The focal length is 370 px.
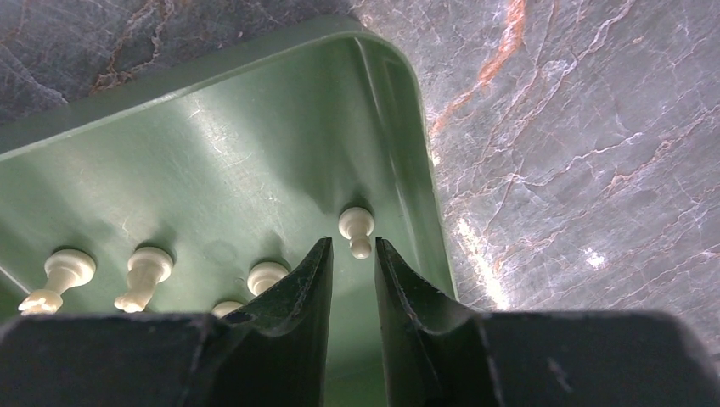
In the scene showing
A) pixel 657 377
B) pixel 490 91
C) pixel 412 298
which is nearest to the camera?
pixel 657 377

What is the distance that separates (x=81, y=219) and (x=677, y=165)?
26.8 cm

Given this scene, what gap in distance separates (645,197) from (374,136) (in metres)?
0.143

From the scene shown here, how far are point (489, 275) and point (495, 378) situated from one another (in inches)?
7.01

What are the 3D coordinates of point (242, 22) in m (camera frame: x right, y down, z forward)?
(-0.038, -0.060, 0.119)

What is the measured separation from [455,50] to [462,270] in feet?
0.361

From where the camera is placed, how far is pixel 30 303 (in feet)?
0.441

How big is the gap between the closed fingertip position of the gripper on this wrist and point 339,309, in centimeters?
5.8

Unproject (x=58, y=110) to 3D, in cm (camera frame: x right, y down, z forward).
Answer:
(-10.0, -3.1, 12.0)

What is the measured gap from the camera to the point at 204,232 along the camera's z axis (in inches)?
6.25

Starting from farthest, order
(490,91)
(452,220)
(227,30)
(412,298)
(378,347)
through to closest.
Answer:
(378,347), (452,220), (490,91), (227,30), (412,298)

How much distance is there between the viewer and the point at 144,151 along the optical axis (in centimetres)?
13.6

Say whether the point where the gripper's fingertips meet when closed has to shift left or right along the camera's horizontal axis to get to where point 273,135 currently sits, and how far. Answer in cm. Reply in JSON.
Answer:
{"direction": "left", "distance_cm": 3.0}

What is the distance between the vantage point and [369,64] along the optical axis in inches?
5.04

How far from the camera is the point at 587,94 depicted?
14.7 cm

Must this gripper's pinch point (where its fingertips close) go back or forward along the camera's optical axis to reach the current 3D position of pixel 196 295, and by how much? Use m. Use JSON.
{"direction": "forward", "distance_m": 0.027}

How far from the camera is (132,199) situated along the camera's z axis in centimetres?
14.6

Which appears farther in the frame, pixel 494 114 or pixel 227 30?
pixel 494 114

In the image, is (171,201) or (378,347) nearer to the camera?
(171,201)

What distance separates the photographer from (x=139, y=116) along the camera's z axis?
0.426ft

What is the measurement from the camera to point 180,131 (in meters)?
0.134

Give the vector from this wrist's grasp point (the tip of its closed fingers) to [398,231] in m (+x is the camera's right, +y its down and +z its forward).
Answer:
(0.021, -0.005, 0.021)

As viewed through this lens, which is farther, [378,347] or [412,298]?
[378,347]

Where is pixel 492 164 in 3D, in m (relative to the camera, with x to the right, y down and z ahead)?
(0.058, -0.017, 0.160)

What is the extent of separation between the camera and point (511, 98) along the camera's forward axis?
0.145 meters

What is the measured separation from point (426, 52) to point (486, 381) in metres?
0.123

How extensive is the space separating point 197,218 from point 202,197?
0.011 meters
